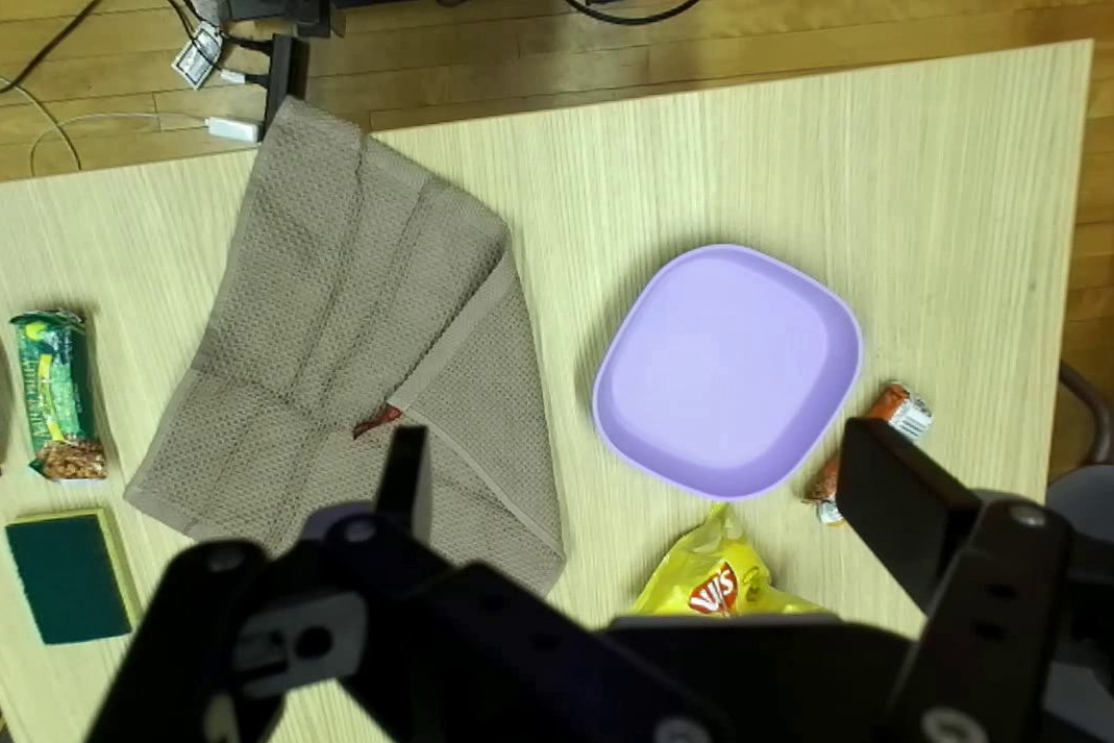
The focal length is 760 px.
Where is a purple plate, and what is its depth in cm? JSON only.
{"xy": [725, 370], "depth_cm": 59.5}
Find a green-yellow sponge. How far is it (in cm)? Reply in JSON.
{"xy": [68, 579], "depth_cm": 60.3}
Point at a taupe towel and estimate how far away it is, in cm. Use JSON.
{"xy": [340, 302], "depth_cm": 55.9}
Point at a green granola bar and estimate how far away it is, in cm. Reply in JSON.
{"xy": [56, 387], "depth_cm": 54.5}
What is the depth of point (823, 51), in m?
1.233
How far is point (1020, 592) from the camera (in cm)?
8.7
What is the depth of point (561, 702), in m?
0.073
